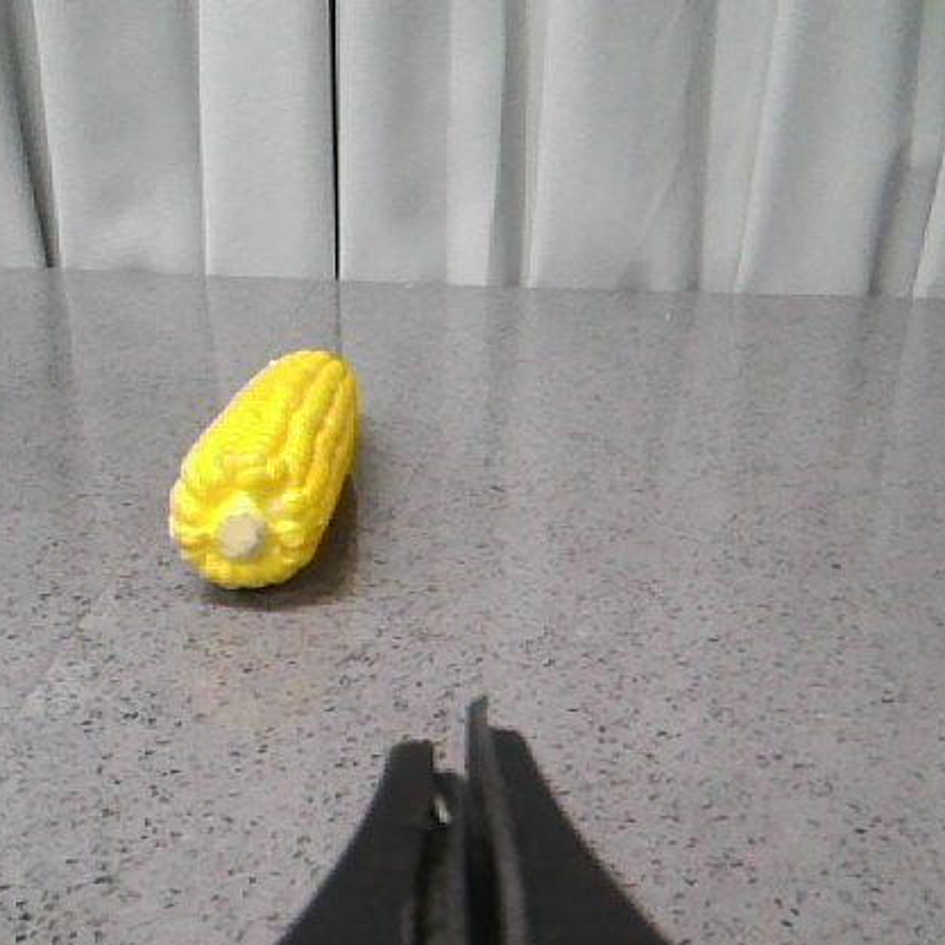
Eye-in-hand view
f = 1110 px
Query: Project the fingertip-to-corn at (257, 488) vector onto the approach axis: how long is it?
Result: 21.0 cm
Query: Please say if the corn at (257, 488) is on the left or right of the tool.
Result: left
